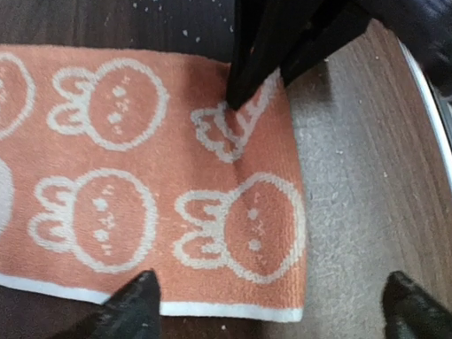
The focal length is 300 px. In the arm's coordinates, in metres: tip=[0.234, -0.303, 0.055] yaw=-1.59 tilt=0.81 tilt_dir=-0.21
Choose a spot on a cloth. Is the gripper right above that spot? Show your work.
Cloth: pixel (120, 170)
Spot straight below the gripper: (257, 280)
Gap right in the picture ≈ -0.067 m
Gap up in the picture ≈ 0.049 m
Picture right, in the arm's axes = (cos(yaw), sin(yaw)) = (cos(-1.59), sin(-1.59)) = (-0.019, -1.000)
Picture up, in the arm's axes = (-sin(yaw), cos(yaw)) = (1.000, -0.019)
Move = gap right * picture right + gap up * picture up = -0.067 * (-0.019, -1.000) + 0.049 * (1.000, -0.019) = (0.050, 0.066) m
New position = tip + move = (0.234, -0.303) + (0.050, 0.066) = (0.284, -0.237) m
Distance to move = sqrt(0.050^2 + 0.066^2) = 0.083 m
Lined up (within 0.02 m)? 0.083 >= 0.02, so no
